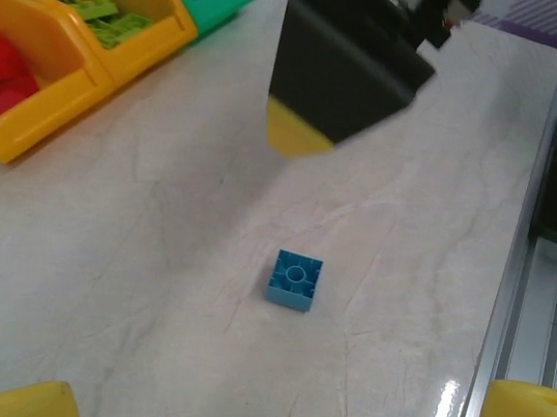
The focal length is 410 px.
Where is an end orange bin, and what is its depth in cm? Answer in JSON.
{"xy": [72, 82], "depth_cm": 34.1}
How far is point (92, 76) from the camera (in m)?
0.350
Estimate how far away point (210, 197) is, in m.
0.336
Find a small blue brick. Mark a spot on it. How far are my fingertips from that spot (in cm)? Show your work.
Where the fingertips would meet: at (279, 403), depth ~ 9.3 cm
Small blue brick: at (294, 279), depth ~ 28.4 cm
Forward = object depth - fingertip depth = 28.4 - 9.3 = 19.1 cm
Right of the fingertips ~ 1.2 cm
Down from the fingertips ~ -1.4 cm
Distance = sqrt(forward**2 + right**2 + down**2) = sqrt(19.1**2 + 1.2**2 + (-1.4)**2) = 19.2 cm
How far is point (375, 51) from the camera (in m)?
0.149
